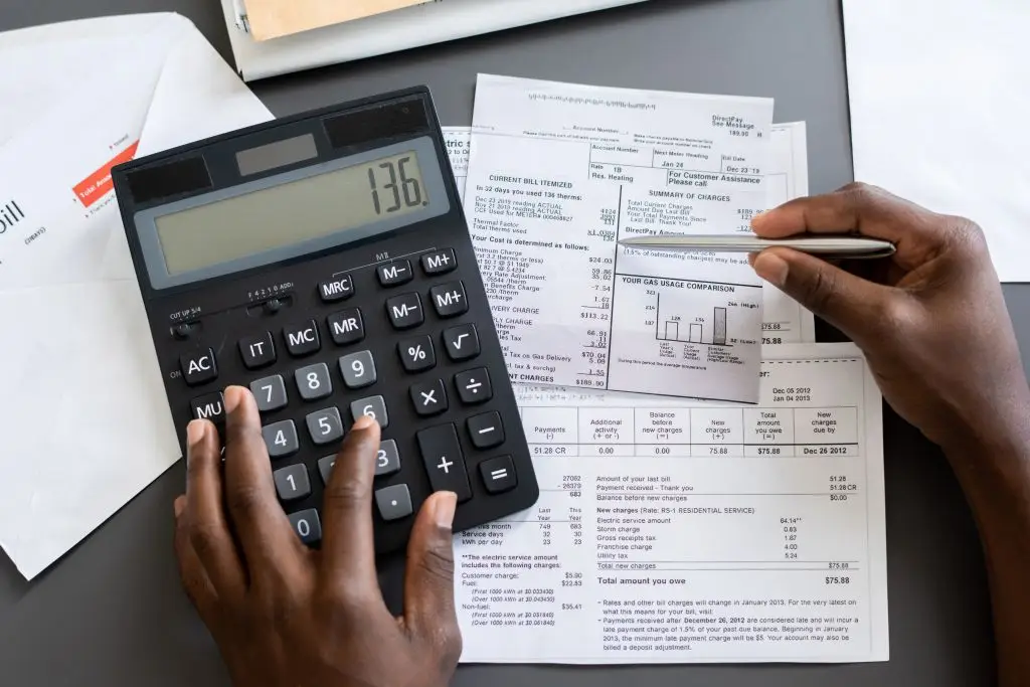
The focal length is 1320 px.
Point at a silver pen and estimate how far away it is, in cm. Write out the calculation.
Location: (761, 244)
Edge pixels: (619, 242), (893, 248)
Size in the image = √((893 - 619)² + (248 - 242)²) = 274 px
Physical size ≈ 13.2 cm
Distance from the camera = focal length · physical size / size in the image = 1320 · 13.2 / 274 = 63.6 cm
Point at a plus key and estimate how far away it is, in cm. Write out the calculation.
Location: (444, 461)
Edge pixels: (432, 427), (461, 501)
Size in the image = √((461 - 432)² + (501 - 427)²) = 79 px
Physical size ≈ 3.7 cm
Distance from the camera = focal length · physical size / size in the image = 1320 · 3.7 / 79 = 61.8 cm
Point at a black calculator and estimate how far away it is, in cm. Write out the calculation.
Location: (334, 306)
Edge pixels: (206, 141), (490, 516)
Size in the image = √((490 - 206)² + (516 - 141)²) = 470 px
Physical size ≈ 22.7 cm
Distance from the camera = focal length · physical size / size in the image = 1320 · 22.7 / 470 = 63.8 cm
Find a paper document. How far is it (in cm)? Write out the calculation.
Location: (693, 526)
Edge pixels: (456, 588), (882, 477)
Size in the image = √((882 - 456)² + (588 - 477)²) = 440 px
Physical size ≈ 21.8 cm
Distance from the camera = focal length · physical size / size in the image = 1320 · 21.8 / 440 = 65.4 cm
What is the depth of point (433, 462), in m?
0.627
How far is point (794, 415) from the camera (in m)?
0.663
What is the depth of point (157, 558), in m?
0.655
